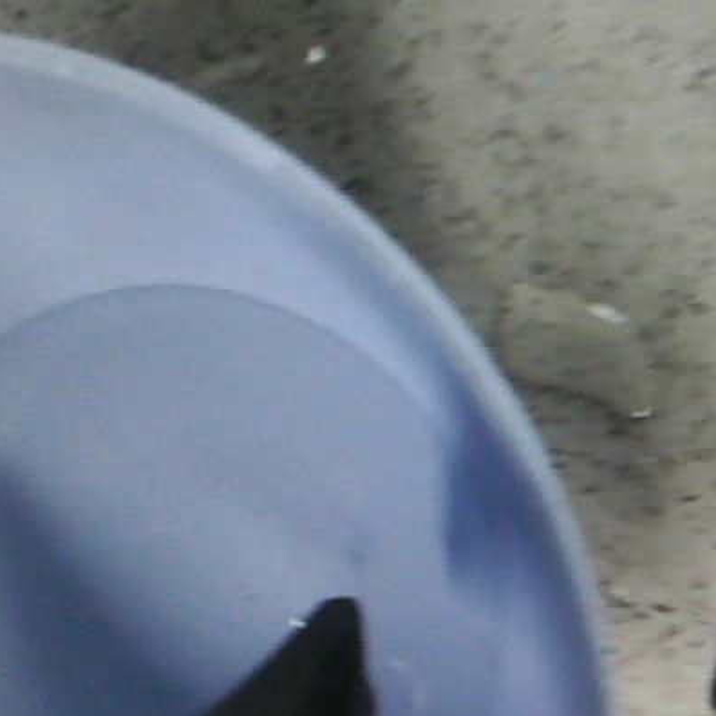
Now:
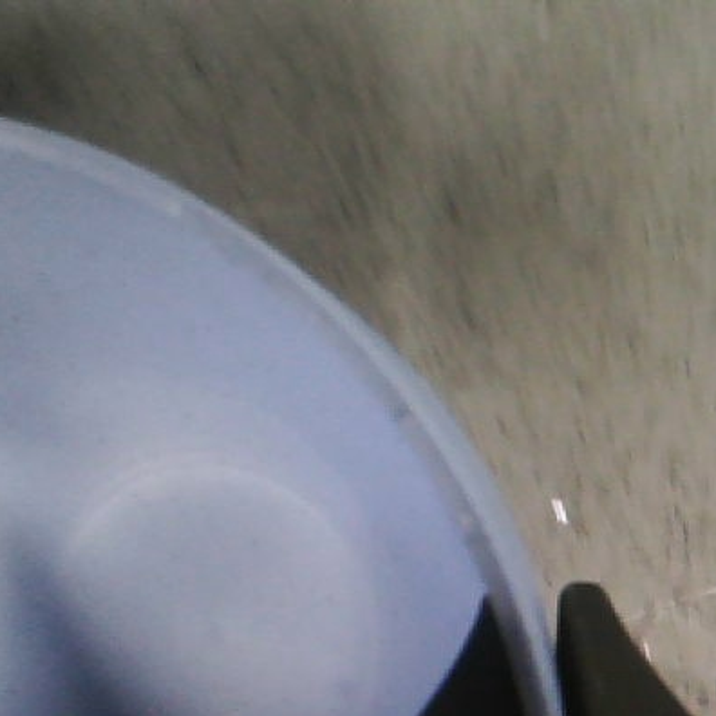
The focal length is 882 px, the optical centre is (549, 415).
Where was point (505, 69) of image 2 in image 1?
out of view
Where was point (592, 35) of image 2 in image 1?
out of view
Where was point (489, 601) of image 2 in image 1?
on the gripper
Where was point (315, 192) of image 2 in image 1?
out of view
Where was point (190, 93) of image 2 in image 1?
out of view
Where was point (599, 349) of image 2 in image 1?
out of view
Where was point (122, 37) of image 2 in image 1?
out of view
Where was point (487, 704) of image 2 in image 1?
on the gripper
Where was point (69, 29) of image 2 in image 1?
out of view
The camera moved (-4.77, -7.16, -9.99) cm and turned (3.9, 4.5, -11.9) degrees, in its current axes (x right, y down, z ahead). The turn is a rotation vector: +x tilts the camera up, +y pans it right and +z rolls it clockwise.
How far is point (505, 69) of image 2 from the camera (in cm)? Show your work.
Match in image 1: out of view, so can't triangulate
Estimated depth ≈ 27.7 cm
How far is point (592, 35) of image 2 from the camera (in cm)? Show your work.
Match in image 1: out of view, so can't triangulate
Estimated depth ≈ 27.8 cm
